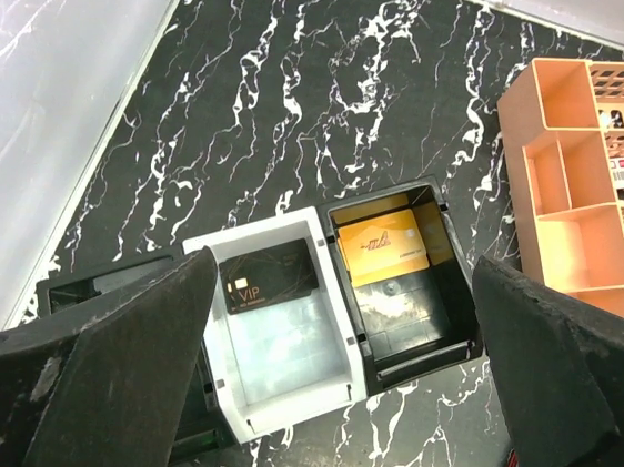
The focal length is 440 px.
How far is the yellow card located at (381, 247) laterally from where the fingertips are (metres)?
The side offset from the fingertips to the yellow card located at (381, 247) works out to 0.037 meters right.

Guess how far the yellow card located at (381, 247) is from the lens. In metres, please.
The camera sees the yellow card located at (381, 247) at a depth of 0.465 meters.

